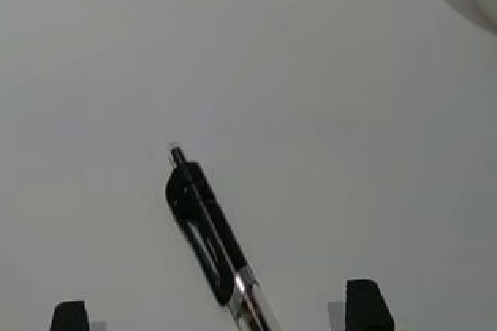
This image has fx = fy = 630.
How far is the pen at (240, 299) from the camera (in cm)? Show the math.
Physical span ≈ 1.3 cm
Edge pixels: (226, 307), (260, 290)
Span in the image = √((260 − 226)² + (307 − 290)²) = 38 px
Distance = focal length × physical span ÷ span in the image = 630 × 1.3 ÷ 38 = 21.6 cm
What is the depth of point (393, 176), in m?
0.227
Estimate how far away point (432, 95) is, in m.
0.242
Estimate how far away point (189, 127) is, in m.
0.244
